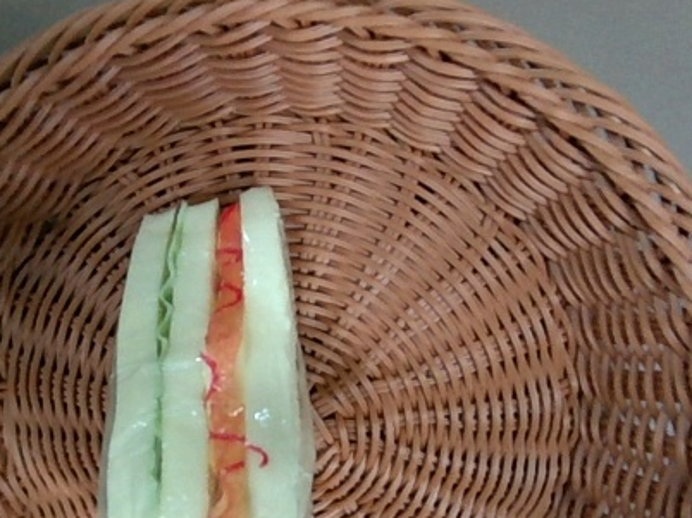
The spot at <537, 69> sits 196 millimetres from the camera.
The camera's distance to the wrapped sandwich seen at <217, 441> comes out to 174 millimetres.
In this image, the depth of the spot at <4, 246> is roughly 221 millimetres.
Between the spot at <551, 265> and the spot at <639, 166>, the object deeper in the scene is the spot at <551, 265>.
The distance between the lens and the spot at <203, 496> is 167 millimetres.
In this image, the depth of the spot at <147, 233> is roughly 213 millimetres.
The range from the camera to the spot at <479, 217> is 243 millimetres.
